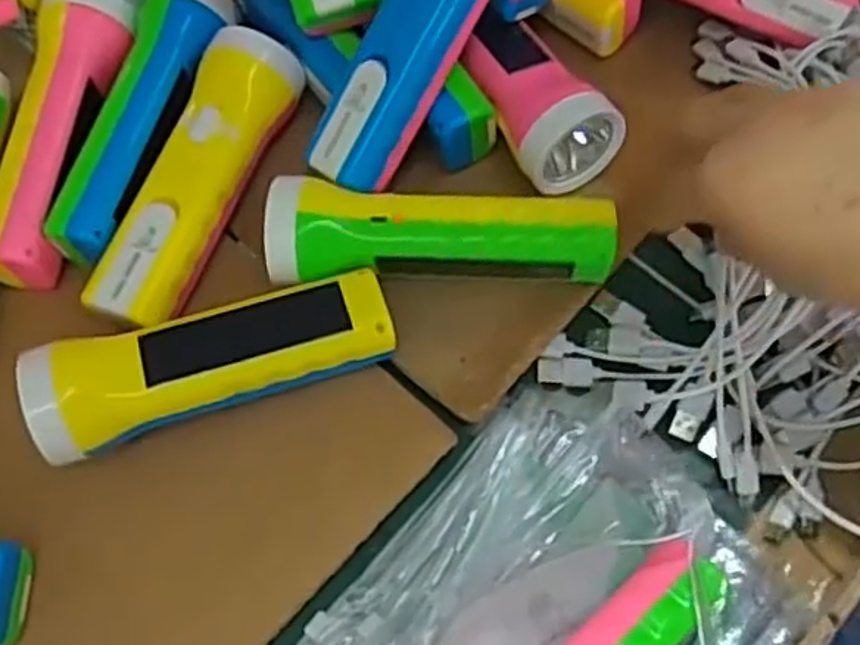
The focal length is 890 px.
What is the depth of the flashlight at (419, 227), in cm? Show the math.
Edge pixels: (263, 227), (617, 227)
Physical span: about 17.0 cm
Apparent span = 617 - 263 = 354 px
Depth = focal length * physical span / apparent span = 890 * 17.0 / 354 = 42.7 cm
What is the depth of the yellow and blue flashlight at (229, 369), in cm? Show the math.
Edge pixels: (21, 415), (384, 295)
Physical span: about 17.2 cm
Apparent span = sqrt((384 - 21)^2 + (415 - 295)^2) = 382 px
Depth = focal length * physical span / apparent span = 890 * 17.2 / 382 = 40.1 cm
